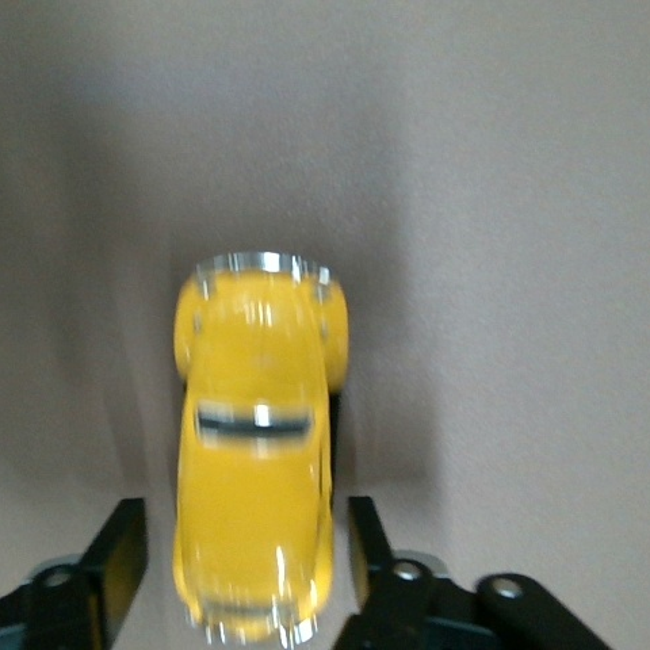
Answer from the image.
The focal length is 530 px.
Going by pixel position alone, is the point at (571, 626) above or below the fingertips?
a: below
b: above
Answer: a
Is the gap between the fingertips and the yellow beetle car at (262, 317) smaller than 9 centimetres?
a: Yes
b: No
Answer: a
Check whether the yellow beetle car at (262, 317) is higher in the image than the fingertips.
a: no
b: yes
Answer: b
